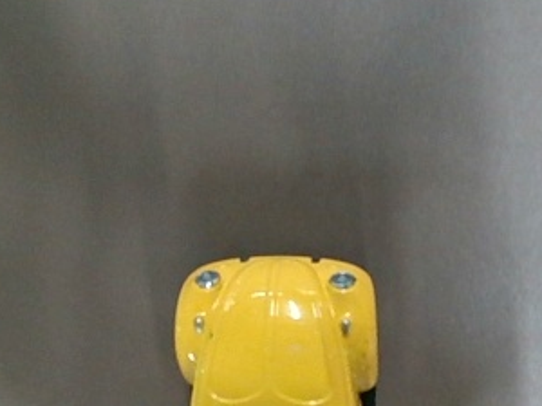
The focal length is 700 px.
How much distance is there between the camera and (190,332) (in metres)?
0.15

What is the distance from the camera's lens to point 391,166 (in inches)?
6.50

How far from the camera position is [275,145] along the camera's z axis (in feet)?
0.55

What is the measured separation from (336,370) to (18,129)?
99 mm

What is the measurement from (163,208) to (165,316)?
2.7 cm

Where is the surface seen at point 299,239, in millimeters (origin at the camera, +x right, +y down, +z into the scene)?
(7, 9, 169)

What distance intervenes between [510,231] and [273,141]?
60 mm

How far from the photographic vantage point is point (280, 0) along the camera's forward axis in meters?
0.17

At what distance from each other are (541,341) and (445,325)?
0.076 ft

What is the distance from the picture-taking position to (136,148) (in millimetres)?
174

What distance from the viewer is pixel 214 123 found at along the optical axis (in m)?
0.17

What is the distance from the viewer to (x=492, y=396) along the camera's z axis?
6.40 inches

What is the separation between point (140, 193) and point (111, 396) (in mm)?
52

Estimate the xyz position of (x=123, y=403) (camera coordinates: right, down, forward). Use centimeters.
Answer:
(-3.7, 5.1, 17.6)

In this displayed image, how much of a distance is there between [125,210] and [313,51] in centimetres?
5.9

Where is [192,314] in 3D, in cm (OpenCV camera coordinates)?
(-1.7, 2.5, 15.5)

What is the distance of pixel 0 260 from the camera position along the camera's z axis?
0.18 meters

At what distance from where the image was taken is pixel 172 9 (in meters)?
0.17
